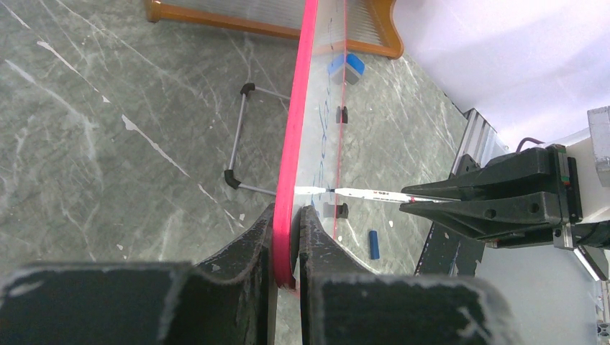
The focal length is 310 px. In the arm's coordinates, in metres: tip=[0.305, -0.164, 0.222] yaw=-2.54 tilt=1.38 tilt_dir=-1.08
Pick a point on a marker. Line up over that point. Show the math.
Marker: at (378, 195)
Going straight down, the gripper lands at: (291, 210)
Offset right in the picture: about 0.138 m
Offset up in the picture: about 0.069 m
Picture right, in the arm's axes = (cos(yaw), sin(yaw)) = (cos(-2.54), sin(-2.54)) = (-0.824, -0.566)
Picture up, in the arm's axes = (-sin(yaw), cos(yaw)) = (0.566, -0.824)
Move = offset right * picture right + offset up * picture up = 0.138 * (-0.824, -0.566) + 0.069 * (0.566, -0.824) = (-0.075, -0.135) m
New position = tip + move = (0.305, -0.164) + (-0.075, -0.135) = (0.230, -0.299) m
Length of the move = sqrt((-0.075)^2 + (-0.135)^2) = 0.154 m
Already lined up (within 0.02 m)? 0.154 >= 0.02, so no
